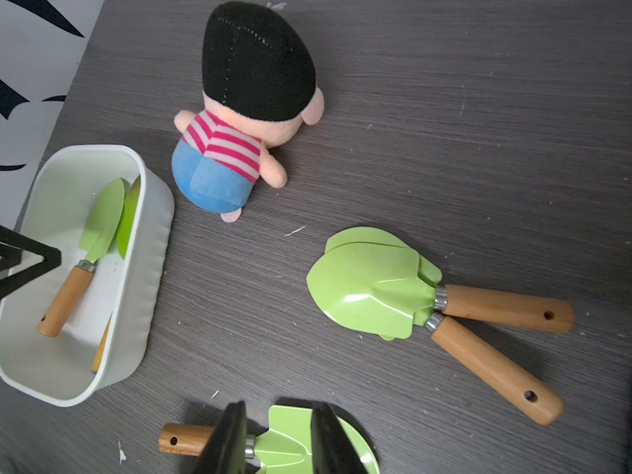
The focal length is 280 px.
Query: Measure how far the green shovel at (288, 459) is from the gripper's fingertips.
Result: 19.0 cm.
